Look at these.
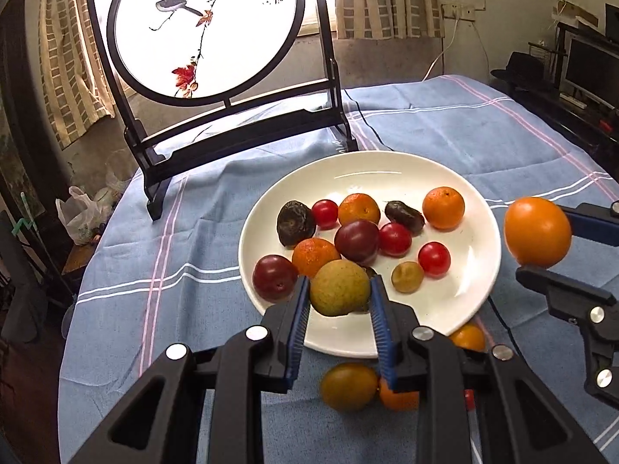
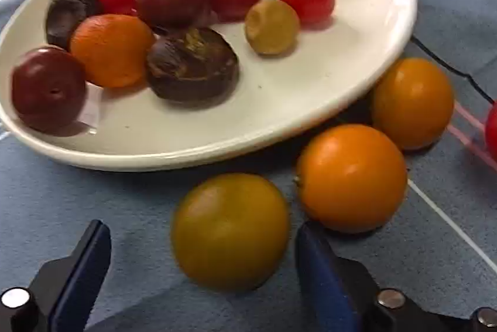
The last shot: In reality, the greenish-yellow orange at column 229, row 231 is 3.7 centimeters wide.
